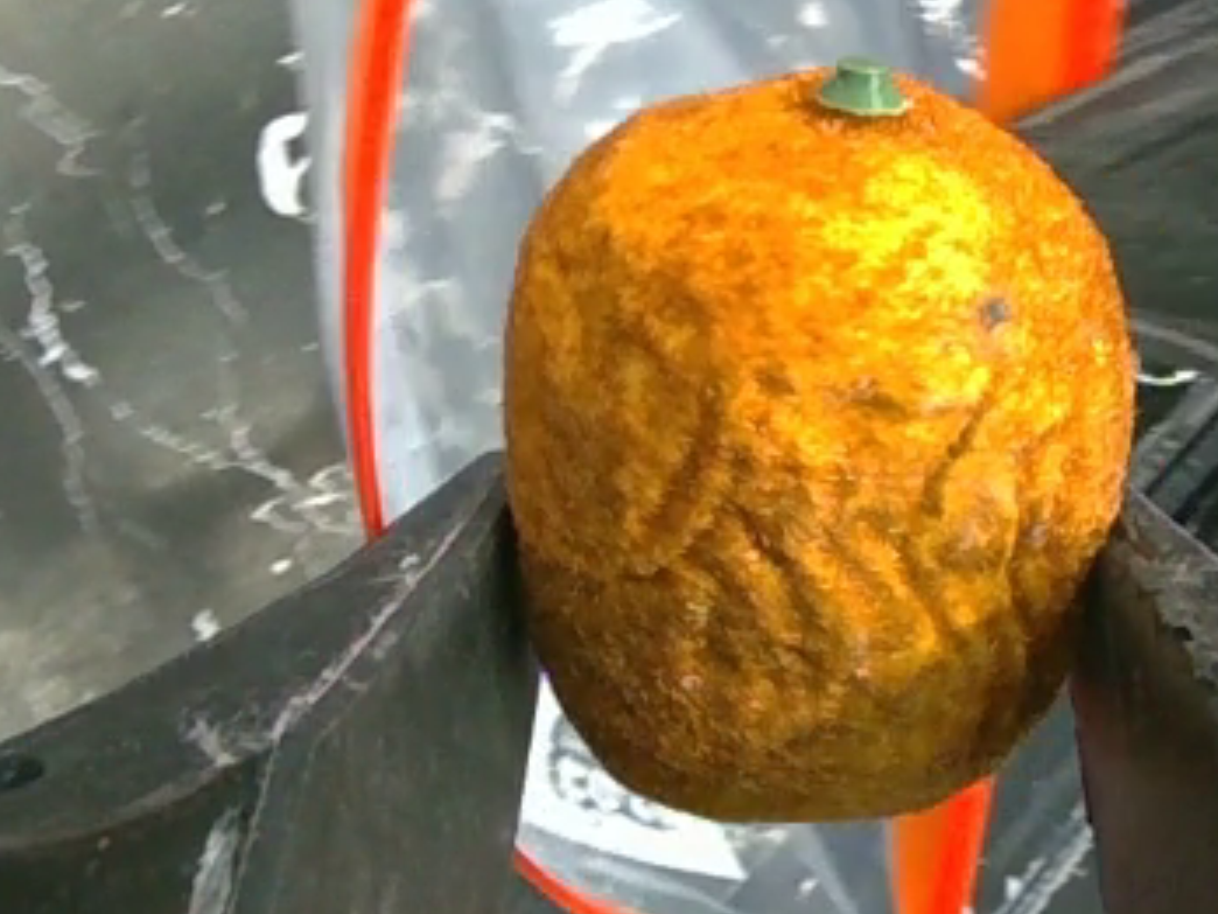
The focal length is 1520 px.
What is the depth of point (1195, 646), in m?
0.096
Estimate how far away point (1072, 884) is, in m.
0.454
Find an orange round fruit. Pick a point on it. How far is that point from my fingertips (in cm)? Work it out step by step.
Where the fingertips would meet: pixel (803, 496), depth ≈ 14.9 cm
Orange round fruit: pixel (813, 362), depth ≈ 10.5 cm
Ahead = object depth − fingertip depth = 10.5 − 14.9 = -4.4 cm
Right of the fingertips ≈ 0.1 cm
Down from the fingertips ≈ -1.5 cm
Distance = √(ahead² + right² + down²) = √((-4.4)² + 0.1² + (-1.5)²) = 4.6 cm
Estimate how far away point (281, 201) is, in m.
0.305
